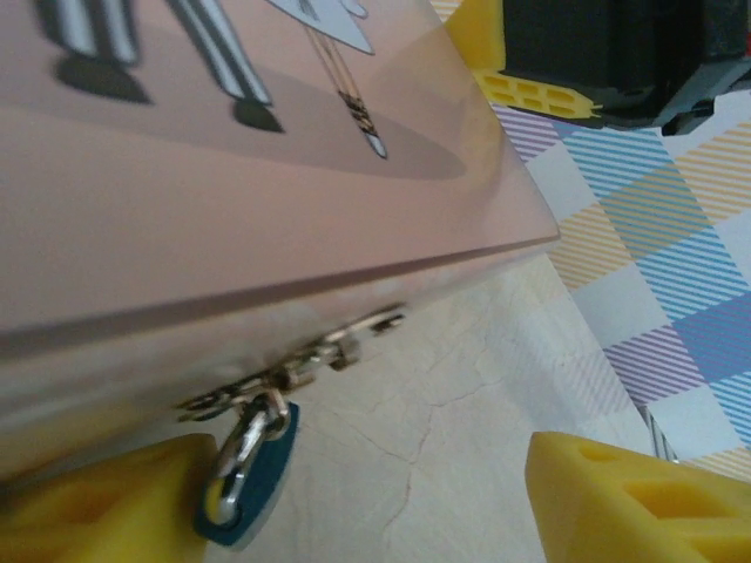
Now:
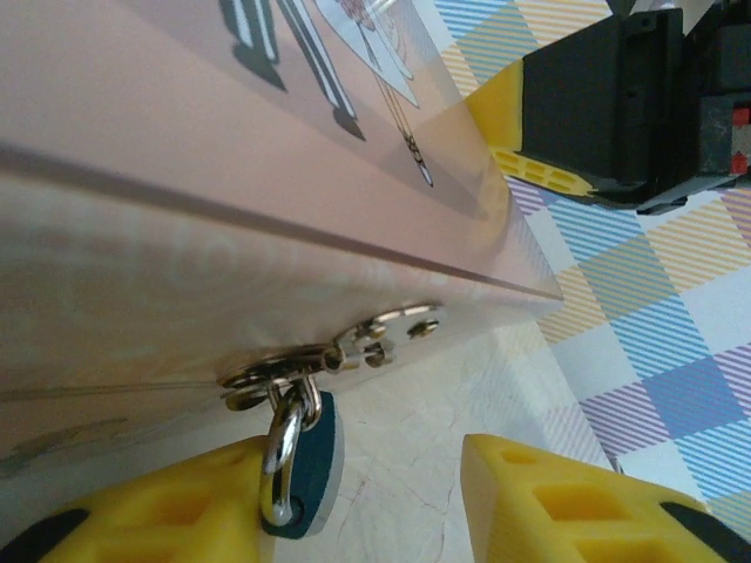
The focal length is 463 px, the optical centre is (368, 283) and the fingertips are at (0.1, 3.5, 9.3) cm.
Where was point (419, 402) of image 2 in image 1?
[389, 344]
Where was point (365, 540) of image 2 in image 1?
[295, 492]
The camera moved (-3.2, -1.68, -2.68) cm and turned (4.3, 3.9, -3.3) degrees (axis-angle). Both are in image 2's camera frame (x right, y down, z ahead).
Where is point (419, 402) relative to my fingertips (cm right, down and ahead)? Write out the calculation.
Same point in image 1: (389, 344)
Lens distortion: small
Corrected for the turn = (389, 344) rotated by (-4.3, -3.9, 3.3) degrees = (353, 380)
Parallax in x = 353 - 419 = -66 px
Pixels from centre = 353 - 368 = -15 px
Depth = (focal length * move right - pixels from centre * move ahead) / parallax = (463 * (-3.2) - (-15) * (-2.68)) / (-66) = (-1481.6 - 40.2) / (-66) = -1521.8 / (-66) = 23.1 cm
Right of the camera = (x - centre x) * depth / focal length = (419 - 368) * 23.1 / 463 = 2.5 cm
Down from the camera = (y - centre y) * depth / focal length = (402 - 283) * 23.1 / 463 = 5.9 cm
From the fingertips = (right, down, depth) - fingertips = (2.5, 5.9, 23.1) - (0.1, 3.5, 9.3) = (2.4, 2.4, 13.8) cm
Between the fingers? no
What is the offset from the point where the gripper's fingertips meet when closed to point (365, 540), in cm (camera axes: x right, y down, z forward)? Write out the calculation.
Same point in image 1: (295, 492)
Lens distortion: small
Corrected for the turn = (295, 492) rotated by (-4.3, -3.9, 3.3) degrees = (245, 533)
Parallax in x = 245 - 365 = -120 px
Pixels from centre = 245 - 368 = -123 px
Depth = (focal length * move right - pixels from centre * move ahead) / parallax = (463 * (-3.2) - (-123) * (-2.68)) / (-120) = (-1481.6 - 329.64) / (-120) = -1811.24 / (-120) = 15.1 cm
Right of the camera = (x - centre x) * depth / focal length = (365 - 368) * 15.1 / 463 = -0.1 cm
Down from the camera = (y - centre y) * depth / focal length = (540 - 283) * 15.1 / 463 = 8.4 cm
From the fingertips = (right, down, depth) - fingertips = (-0.1, 8.4, 15.1) - (0.1, 3.5, 9.3) = (-0.2, 4.9, 5.8) cm
Between the fingers? no
